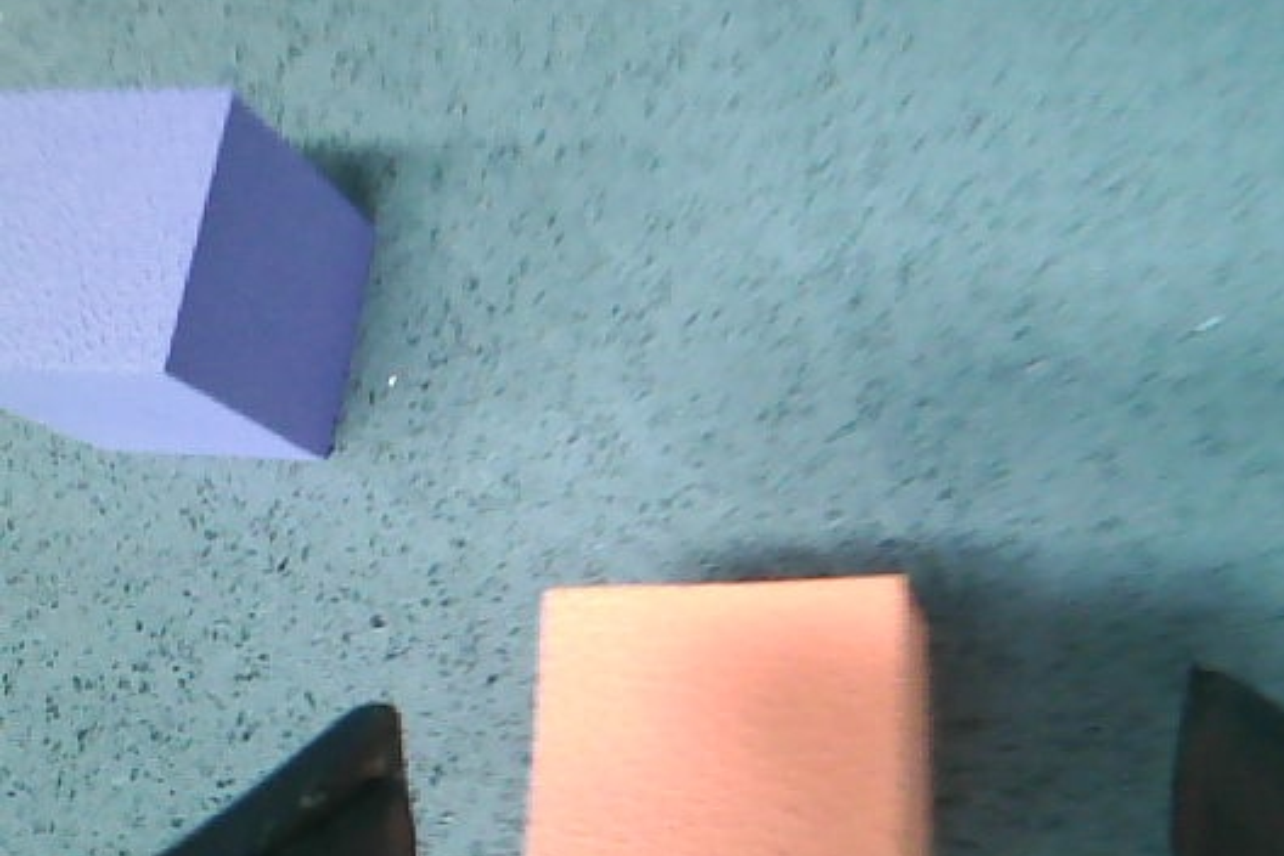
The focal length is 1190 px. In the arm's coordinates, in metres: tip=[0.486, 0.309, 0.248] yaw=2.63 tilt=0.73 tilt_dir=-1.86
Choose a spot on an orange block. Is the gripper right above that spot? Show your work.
Orange block: pixel (733, 764)
Spot straight below the gripper: (890, 816)
Offset right in the image ≈ -0.023 m
Offset up in the image ≈ 0.009 m
Image right, in the arm's axes = (cos(yaw), sin(yaw)) = (cos(2.63), sin(2.63)) = (-0.872, 0.490)
Image up, in the arm's axes = (-sin(yaw), cos(yaw)) = (-0.490, -0.872)
Move = offset right × image right + offset up × image up = -0.023 × (-0.872, 0.490) + 0.009 × (-0.490, -0.872) = (0.016, -0.019) m
New position = tip + move = (0.486, 0.309) + (0.016, -0.019) = (0.502, 0.290) m
Distance to move = √(0.016² + (-0.019)²) = 0.025 m
Lined up (within 0.02 m)? 0.025 ≥ 0.02, so no
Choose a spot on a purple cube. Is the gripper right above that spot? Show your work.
Purple cube: pixel (181, 261)
Spot straight below the gripper: (890, 816)
Offset right in the image ≈ -0.127 m
Offset up in the image ≈ 0.104 m
Image right, in the arm's axes = (cos(yaw), sin(yaw)) = (cos(2.63), sin(2.63)) = (-0.872, 0.490)
Image up, in the arm's axes = (-sin(yaw), cos(yaw)) = (-0.490, -0.872)
Move = offset right × image right + offset up × image up = -0.127 × (-0.872, 0.490) + 0.104 × (-0.490, -0.872) = (0.060, -0.153) m
New position = tip + move = (0.486, 0.309) + (0.060, -0.153) = (0.546, 0.156) m
Distance to move = √(0.060² + (-0.153)²) = 0.164 m
Lined up (within 0.02 m)? 0.164 ≥ 0.02, so no
